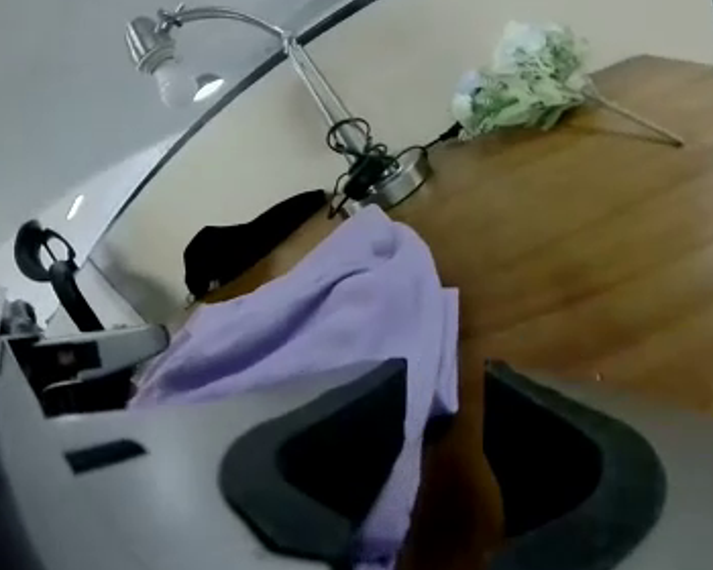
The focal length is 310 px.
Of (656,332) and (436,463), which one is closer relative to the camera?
(656,332)

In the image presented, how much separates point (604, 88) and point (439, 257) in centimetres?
33.1

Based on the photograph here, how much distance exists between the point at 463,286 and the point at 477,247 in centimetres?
3.8

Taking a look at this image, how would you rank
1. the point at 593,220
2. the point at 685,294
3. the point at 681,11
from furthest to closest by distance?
the point at 681,11
the point at 593,220
the point at 685,294

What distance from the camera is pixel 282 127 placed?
522 millimetres

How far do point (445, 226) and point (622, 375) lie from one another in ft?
0.647

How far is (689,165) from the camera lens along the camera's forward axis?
0.381ft

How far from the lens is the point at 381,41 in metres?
0.380

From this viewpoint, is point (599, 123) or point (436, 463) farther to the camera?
point (599, 123)

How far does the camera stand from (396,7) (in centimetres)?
33.9

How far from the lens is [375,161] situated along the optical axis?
1.155 feet

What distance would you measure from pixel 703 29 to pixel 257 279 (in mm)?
859

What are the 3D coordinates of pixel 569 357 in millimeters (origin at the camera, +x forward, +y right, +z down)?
(119, 93, 38)

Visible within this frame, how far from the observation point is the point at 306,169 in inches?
22.22

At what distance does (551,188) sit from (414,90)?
32.0cm

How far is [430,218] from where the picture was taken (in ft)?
0.965

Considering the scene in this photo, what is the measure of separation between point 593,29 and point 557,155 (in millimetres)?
303

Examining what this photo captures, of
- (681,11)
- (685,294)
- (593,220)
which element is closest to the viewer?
(685,294)

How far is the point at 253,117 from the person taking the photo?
1.716 feet

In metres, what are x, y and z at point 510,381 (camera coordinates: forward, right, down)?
(0.081, 0.042, 0.030)

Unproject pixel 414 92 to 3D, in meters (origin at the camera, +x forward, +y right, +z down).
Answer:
(0.416, 0.078, -0.301)

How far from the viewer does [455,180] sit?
0.323 m

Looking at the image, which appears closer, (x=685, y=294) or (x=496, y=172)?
(x=685, y=294)
